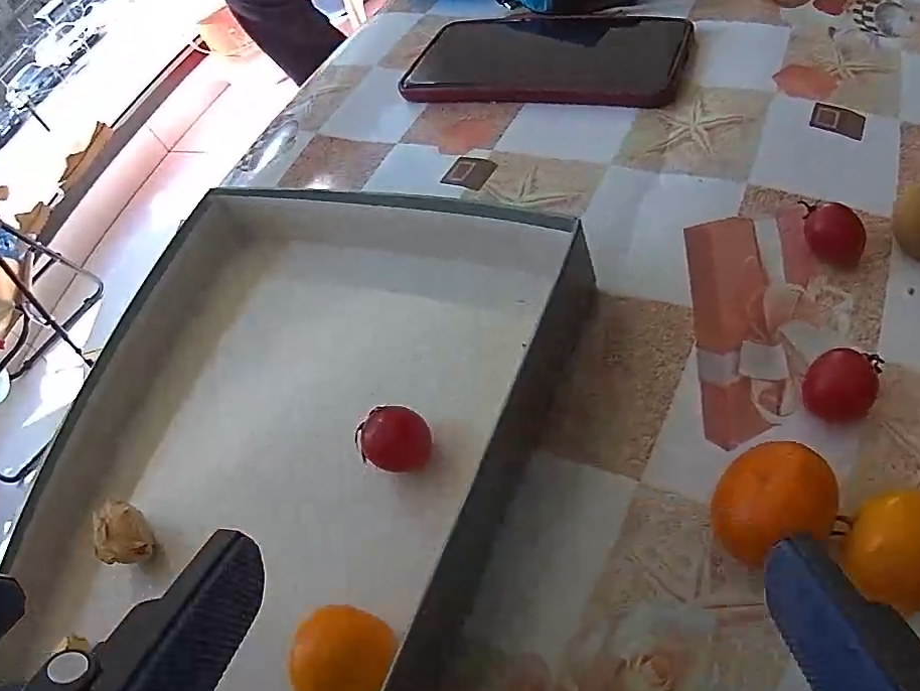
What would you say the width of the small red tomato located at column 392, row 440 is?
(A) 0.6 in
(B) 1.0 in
B

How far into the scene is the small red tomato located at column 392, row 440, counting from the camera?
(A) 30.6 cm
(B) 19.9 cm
B

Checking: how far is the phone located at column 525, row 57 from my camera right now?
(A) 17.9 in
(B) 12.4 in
B

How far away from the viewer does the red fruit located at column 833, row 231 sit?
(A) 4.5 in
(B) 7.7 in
B

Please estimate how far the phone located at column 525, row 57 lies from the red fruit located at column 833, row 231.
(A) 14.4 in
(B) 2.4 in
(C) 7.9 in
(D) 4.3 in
C

